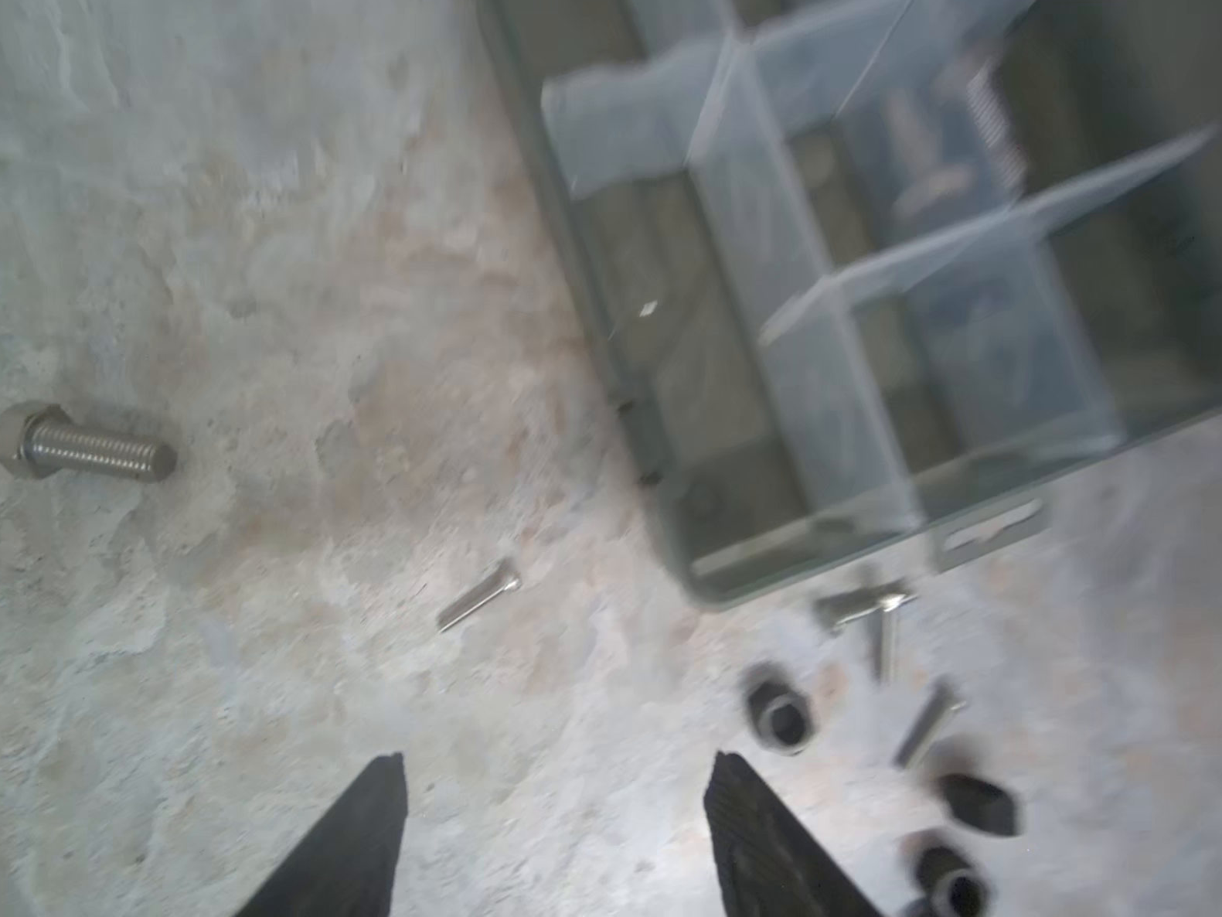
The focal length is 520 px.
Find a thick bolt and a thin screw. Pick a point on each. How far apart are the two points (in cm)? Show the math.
Thick bolt: at (39, 444), depth ≈ 19.0 cm
Thin screw: at (946, 702), depth ≈ 20.3 cm
Gap across the image ≈ 35.4 cm
Depth gap = 20.3 − 19.0 = 1.3 cm
Distance = √(gap across the image² + depth gap²) = √(35.4² + 1.3²) = 35.4 cm
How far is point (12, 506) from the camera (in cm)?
19.4
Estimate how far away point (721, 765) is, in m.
0.090
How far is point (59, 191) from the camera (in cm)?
20.4
